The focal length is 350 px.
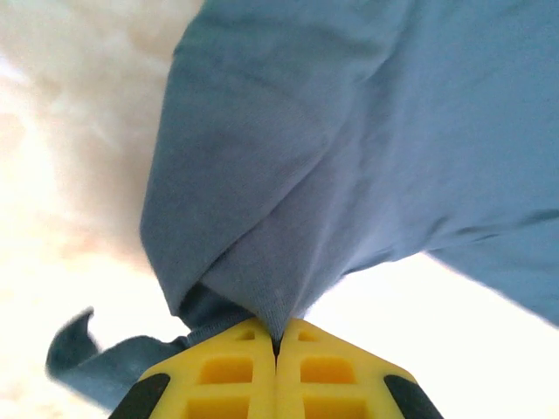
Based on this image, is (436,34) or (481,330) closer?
(436,34)

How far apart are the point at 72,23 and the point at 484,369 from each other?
14.87 inches

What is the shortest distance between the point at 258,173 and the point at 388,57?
4.32 inches

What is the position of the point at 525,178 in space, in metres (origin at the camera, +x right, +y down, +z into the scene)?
(0.185, -0.025, 0.250)

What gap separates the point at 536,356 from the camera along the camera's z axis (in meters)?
0.303

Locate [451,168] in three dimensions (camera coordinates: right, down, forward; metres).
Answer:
(0.123, -0.031, 0.236)

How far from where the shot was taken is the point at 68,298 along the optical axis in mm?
190

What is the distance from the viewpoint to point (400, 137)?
21.9 centimetres

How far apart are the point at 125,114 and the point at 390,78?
154 millimetres

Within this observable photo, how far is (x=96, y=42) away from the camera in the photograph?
166 millimetres

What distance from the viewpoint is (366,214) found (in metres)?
0.218

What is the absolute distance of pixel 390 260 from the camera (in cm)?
23.8

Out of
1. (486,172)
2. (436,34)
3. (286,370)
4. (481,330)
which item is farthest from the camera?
(481,330)

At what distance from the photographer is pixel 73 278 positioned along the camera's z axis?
0.618 ft

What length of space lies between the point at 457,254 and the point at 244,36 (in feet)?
0.686

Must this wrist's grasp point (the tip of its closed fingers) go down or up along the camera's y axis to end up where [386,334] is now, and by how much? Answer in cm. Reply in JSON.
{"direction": "down", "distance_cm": 5.7}

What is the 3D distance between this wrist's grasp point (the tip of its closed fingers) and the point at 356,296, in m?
0.157

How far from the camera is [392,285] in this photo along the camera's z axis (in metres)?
0.244

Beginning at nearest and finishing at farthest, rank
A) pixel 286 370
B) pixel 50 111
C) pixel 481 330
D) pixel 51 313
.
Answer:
pixel 286 370, pixel 50 111, pixel 51 313, pixel 481 330

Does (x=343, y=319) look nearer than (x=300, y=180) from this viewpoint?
No

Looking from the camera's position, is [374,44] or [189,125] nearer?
[189,125]

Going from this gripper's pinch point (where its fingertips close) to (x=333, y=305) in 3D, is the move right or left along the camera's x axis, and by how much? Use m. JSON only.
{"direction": "right", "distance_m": 0.040}

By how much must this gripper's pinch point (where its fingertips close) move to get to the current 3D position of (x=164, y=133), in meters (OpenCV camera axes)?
(-0.056, -0.074, 0.081)

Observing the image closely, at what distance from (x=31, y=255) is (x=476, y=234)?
0.937 ft

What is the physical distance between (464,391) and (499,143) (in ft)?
0.681

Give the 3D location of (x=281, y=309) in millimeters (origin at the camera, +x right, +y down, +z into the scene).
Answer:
(2, 26, 91)

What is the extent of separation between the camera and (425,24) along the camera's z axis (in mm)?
205
